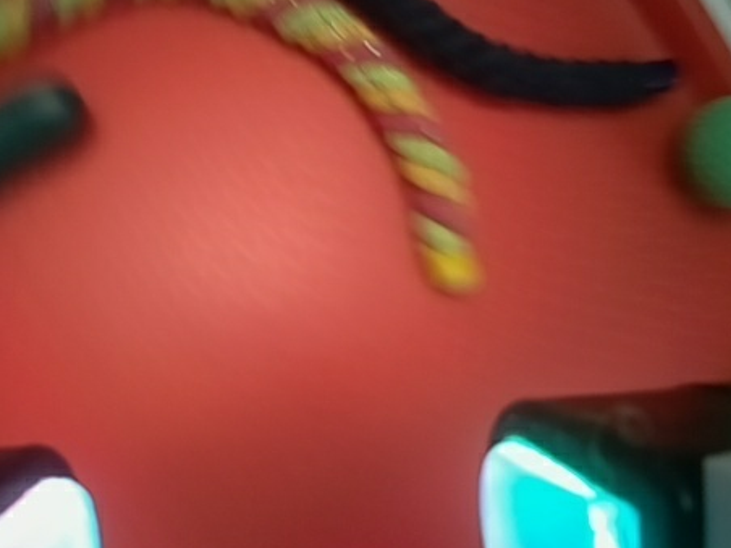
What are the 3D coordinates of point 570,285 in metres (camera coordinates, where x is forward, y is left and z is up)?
(0.210, -0.077, -0.004)

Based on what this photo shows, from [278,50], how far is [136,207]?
78 millimetres

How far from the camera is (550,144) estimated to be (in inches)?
8.35

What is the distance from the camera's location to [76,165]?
179mm

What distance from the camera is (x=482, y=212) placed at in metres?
0.205

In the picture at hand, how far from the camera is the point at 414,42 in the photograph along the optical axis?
0.641ft

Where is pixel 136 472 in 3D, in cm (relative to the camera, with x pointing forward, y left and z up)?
(17.6, 8.0, -7.0)

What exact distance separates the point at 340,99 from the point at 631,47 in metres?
0.122

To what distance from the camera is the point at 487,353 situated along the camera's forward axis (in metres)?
0.202

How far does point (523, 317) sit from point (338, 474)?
89mm

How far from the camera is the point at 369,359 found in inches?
7.63

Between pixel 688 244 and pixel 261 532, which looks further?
pixel 688 244

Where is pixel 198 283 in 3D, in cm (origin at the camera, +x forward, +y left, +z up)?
(18.5, 5.9, -0.3)

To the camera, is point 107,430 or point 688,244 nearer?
point 107,430

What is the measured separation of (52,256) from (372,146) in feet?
0.401

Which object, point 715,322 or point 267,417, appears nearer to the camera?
point 267,417

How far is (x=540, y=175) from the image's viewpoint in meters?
0.211

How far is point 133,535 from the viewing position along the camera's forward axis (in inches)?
6.86

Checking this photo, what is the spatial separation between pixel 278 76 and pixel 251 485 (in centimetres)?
14.9

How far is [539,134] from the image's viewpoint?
0.694 ft

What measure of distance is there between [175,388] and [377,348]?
0.074m
